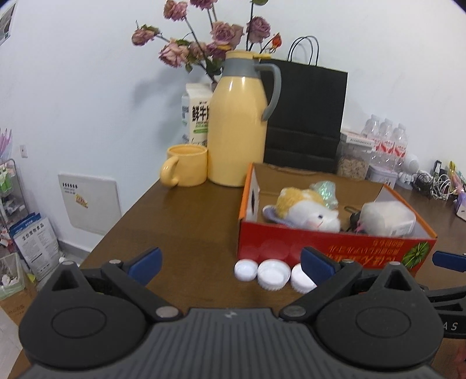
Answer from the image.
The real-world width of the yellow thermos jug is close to 132 mm.
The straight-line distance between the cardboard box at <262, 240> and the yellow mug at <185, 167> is 280 mm.
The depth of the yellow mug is 472 mm.
